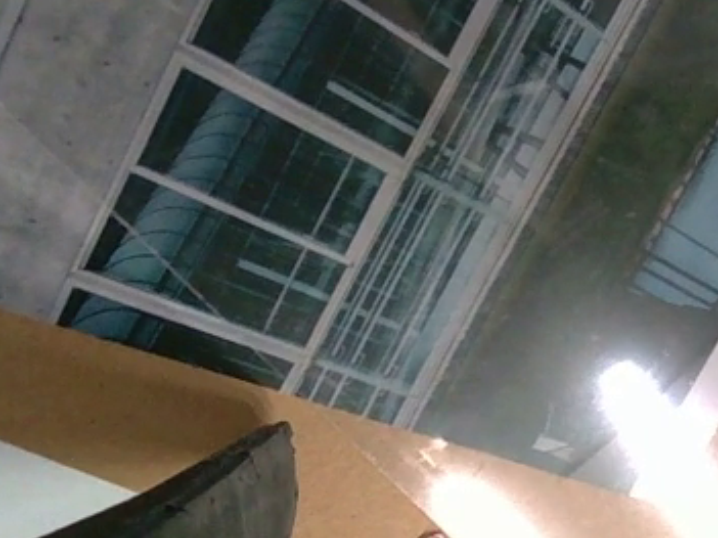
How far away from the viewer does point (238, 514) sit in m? 0.13
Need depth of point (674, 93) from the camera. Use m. 0.16
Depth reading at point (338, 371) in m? 0.16
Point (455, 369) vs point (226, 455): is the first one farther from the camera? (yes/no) yes
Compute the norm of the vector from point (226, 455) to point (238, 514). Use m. 0.01
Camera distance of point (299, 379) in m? 0.16
